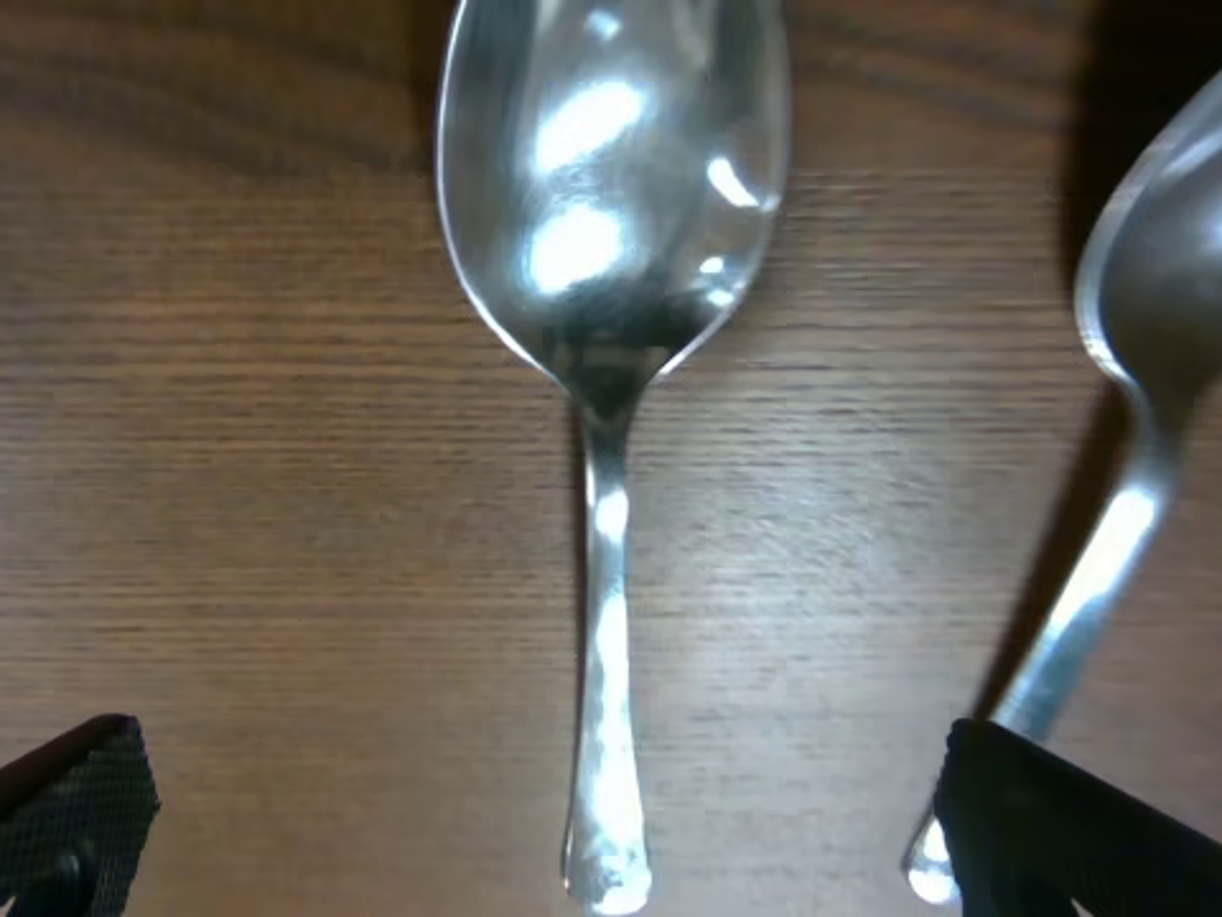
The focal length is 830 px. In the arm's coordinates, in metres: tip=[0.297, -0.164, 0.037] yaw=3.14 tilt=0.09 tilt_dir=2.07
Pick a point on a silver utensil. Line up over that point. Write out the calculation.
Silver utensil: pixel (1218, 266)
Spot straight below the gripper: (523, 532)
Error right in the picture: about 0.091 m
Error up in the picture: about 0.046 m
Picture right, in the arm's axes = (cos(yaw), sin(yaw)) = (cos(3.14), sin(3.14)) = (-1.000, 0.002)
Picture up, in the arm's axes = (-sin(yaw), cos(yaw)) = (-0.002, -1.000)
Move = error right * picture right + error up * picture up = 0.091 * (-1.000, 0.002) + 0.046 * (-0.002, -1.000) = (-0.091, -0.046) m
Goal = tip + move = (0.297, -0.164) + (-0.091, -0.046) = (0.206, -0.210) m
Distance to move = sqrt((-0.091)^2 + (-0.046)^2) = 0.102 m
Lined up to begin with (within 0.02 m)? 0.102 >= 0.02, so no
